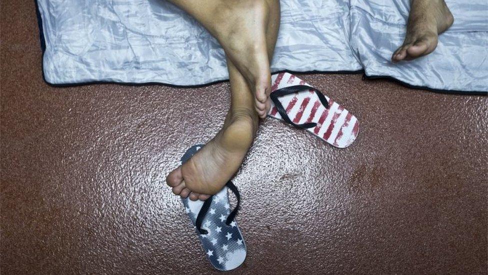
**Tell me how wide the flip flop @ x=217, y=225 is. Tell me briefly.**
0.09 m, roughly.

**What's the span of the flip flop @ x=217, y=225 along its longest direction? Tell me briefly.**
Approximately 0.26 m.

